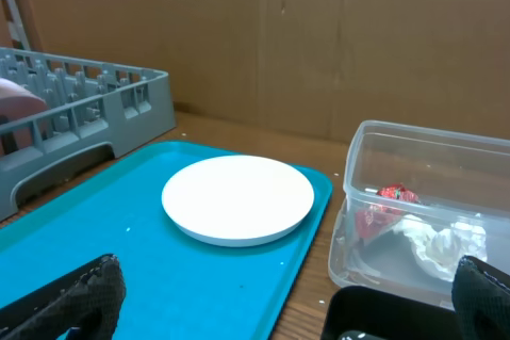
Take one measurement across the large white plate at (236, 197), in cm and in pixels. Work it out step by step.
Real span ≈ 17.8 cm
Edge pixels: (162, 201), (312, 201)
Span in the image = 312 - 162 = 150 px
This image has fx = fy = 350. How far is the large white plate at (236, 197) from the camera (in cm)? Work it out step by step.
Distance from the camera = focal length × real span / span in the image = 350 × 17.8 / 150 = 41.5 cm
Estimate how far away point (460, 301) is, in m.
0.091
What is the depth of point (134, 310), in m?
0.292
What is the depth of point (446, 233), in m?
0.285
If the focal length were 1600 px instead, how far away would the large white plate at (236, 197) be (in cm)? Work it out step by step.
Distance from the camera = focal length × real span / span in the image = 1600 × 17.8 / 150 = 189.9 cm
